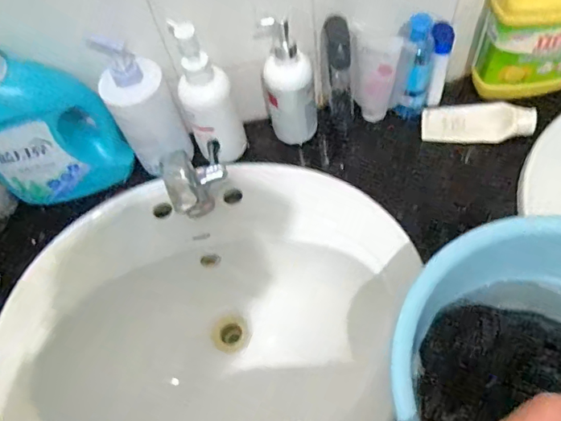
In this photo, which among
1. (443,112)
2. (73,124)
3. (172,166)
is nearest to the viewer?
(172,166)

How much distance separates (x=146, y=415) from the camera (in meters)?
0.65

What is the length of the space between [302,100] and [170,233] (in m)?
0.26

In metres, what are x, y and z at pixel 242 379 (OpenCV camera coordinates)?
(-0.052, 0.235, 0.688)

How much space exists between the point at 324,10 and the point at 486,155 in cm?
32.0

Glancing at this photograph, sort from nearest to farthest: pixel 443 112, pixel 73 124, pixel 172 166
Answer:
pixel 172 166 → pixel 73 124 → pixel 443 112

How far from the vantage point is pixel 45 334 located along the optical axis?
0.64 m

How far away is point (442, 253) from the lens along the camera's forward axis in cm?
51.0

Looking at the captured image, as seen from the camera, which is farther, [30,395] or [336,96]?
[336,96]

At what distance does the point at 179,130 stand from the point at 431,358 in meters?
0.45

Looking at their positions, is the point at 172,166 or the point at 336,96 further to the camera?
the point at 336,96

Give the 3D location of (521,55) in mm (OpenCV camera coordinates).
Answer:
(328, -209, 665)

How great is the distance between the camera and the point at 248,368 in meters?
0.70

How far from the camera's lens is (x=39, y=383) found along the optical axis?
61.9cm

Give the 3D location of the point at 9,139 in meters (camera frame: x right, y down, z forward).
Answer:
(-0.336, -0.087, 0.636)

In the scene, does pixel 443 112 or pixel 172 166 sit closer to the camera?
pixel 172 166

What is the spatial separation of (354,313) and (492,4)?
1.475 ft

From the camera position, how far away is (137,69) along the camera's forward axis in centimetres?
63.7

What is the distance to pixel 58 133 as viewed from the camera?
650 mm

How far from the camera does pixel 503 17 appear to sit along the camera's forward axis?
635 mm

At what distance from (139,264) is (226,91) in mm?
261

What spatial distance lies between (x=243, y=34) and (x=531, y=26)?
14.74 inches

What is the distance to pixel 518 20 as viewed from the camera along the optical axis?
63.0cm
